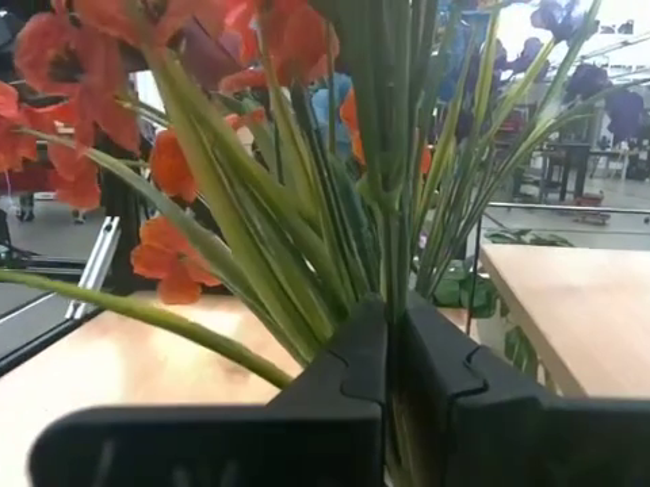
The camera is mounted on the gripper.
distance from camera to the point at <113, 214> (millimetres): 624
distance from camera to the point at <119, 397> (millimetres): 397
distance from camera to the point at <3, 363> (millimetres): 451
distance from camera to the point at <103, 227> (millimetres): 617
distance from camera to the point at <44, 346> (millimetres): 493
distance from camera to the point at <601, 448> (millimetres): 33
